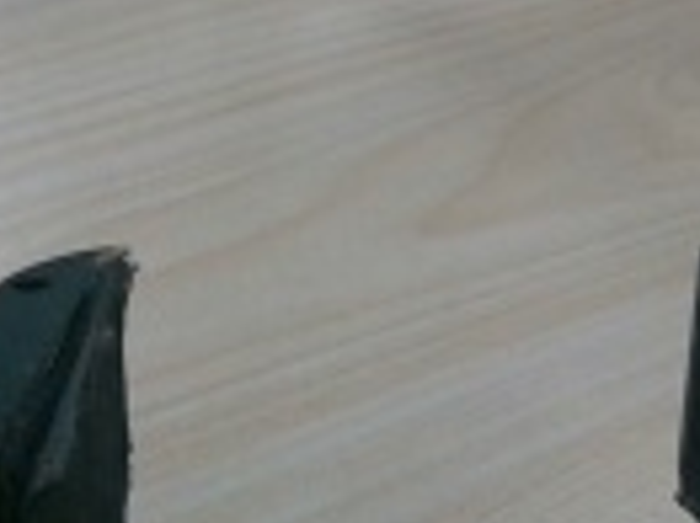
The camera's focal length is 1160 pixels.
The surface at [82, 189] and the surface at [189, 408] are 6cm apart.
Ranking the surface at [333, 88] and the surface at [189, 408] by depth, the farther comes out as the surface at [333, 88].
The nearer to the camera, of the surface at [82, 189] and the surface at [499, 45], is the surface at [82, 189].
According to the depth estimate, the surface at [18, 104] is 23cm from the camera.
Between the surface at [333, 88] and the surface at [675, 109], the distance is 7cm.
